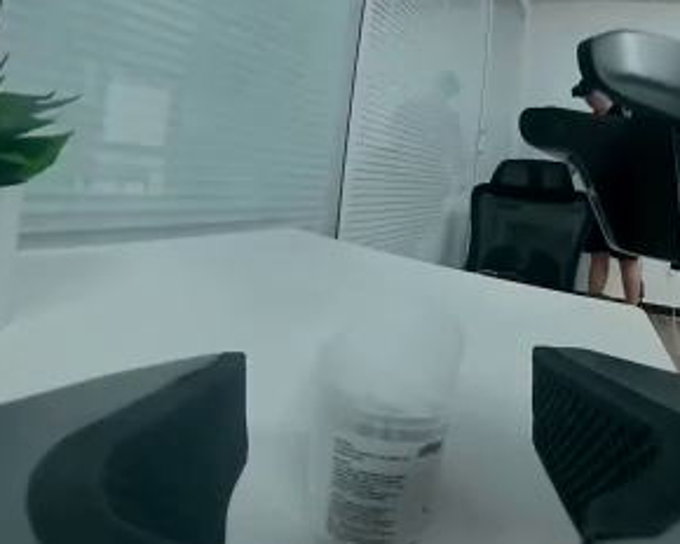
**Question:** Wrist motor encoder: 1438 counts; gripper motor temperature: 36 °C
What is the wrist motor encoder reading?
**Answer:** The wrist motor encoder reads 1438 counts.

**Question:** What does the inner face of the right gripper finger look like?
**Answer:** It has a textured grid of small raised bumps.

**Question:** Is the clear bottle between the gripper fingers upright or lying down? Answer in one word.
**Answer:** Upright

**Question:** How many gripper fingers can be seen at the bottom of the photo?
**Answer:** Two

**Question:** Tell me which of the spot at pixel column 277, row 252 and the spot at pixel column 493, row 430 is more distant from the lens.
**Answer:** I think the spot at pixel column 277, row 252.

